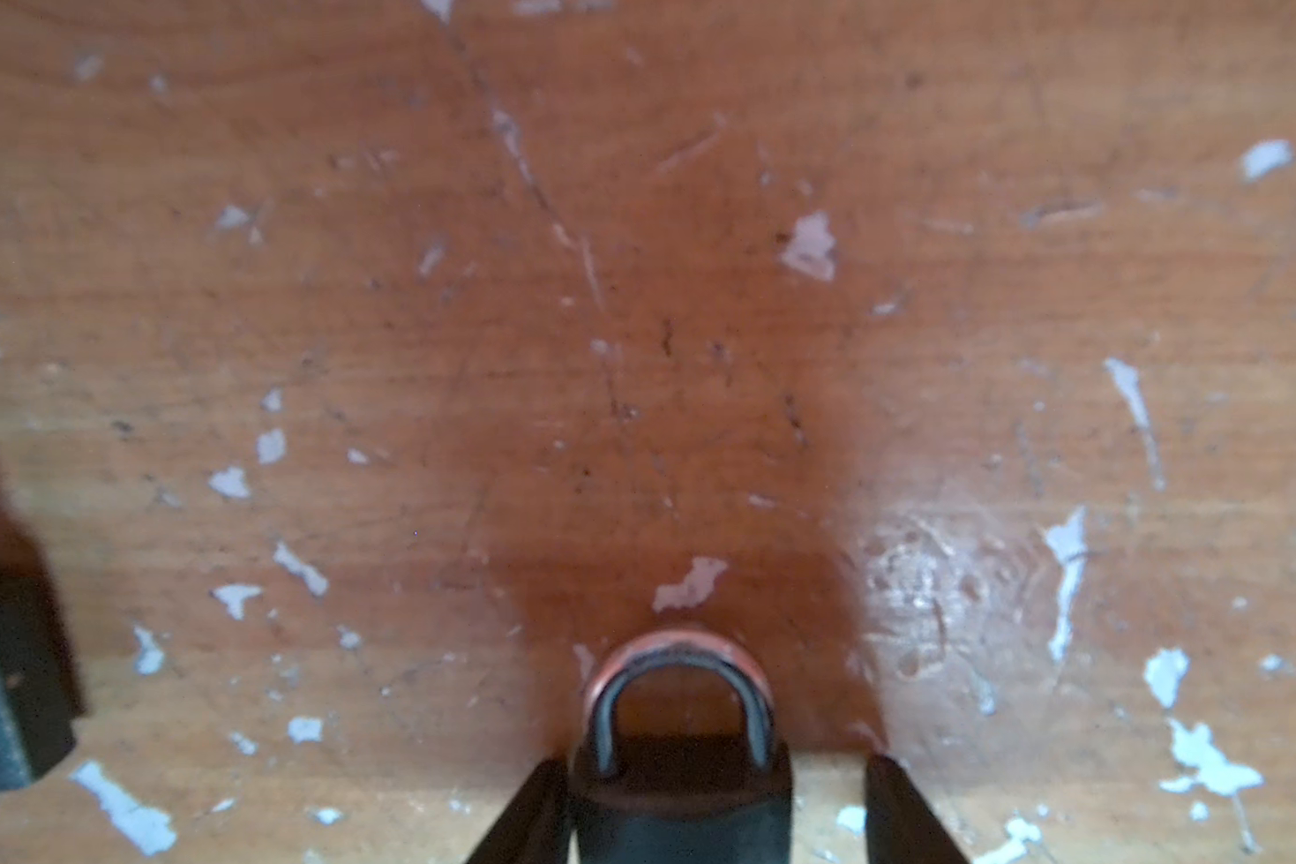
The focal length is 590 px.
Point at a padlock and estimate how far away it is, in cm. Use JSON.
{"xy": [681, 804], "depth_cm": 8.2}
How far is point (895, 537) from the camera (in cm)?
8.1
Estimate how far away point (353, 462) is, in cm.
7.8
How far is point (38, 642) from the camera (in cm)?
8.3
